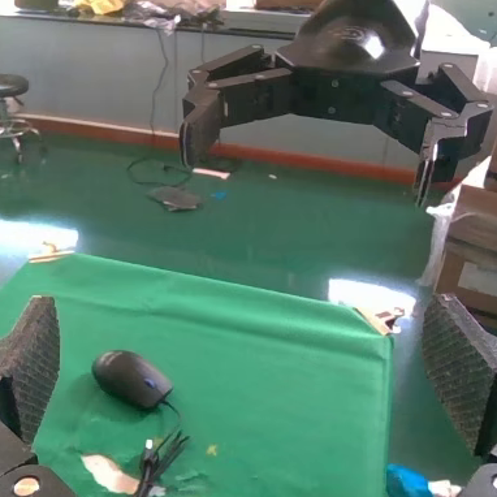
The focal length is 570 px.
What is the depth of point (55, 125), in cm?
339.6
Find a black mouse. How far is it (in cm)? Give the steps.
Position in the image: (130, 379)
Endpoints: (95, 360), (166, 396)
Size in the image = sqrt((166 - 95)**2 + (396 - 360)**2) = 80 px
Real size ~ 9.6 cm
Depth = focal length * real size / size in the image = 570 * 9.6 / 80 = 68.4 cm
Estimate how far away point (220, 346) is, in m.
0.755
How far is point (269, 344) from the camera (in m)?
0.767
